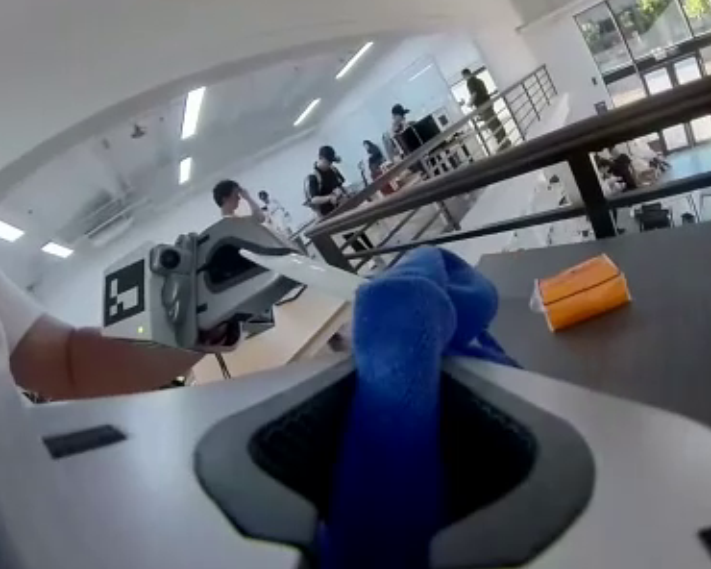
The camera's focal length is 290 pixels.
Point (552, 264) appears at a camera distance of 632 millimetres.
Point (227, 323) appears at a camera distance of 254 millimetres.
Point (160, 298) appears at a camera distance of 234 millimetres.
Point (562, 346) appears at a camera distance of 458 millimetres.
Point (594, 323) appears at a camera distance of 436 millimetres.
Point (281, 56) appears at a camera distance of 1687 millimetres.
